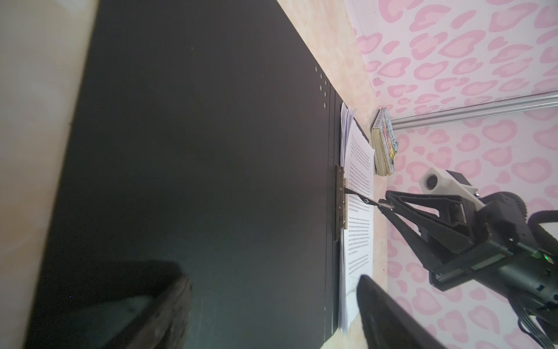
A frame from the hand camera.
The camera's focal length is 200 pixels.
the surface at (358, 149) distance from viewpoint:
15.4 in
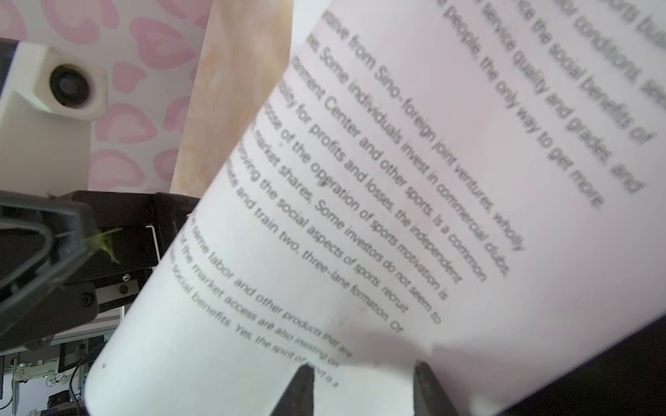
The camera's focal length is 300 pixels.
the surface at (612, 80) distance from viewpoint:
2.1 in
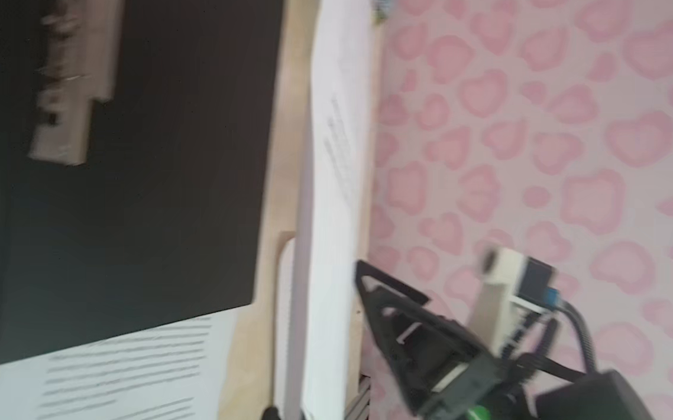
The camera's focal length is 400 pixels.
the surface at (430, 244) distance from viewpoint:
28.7 in
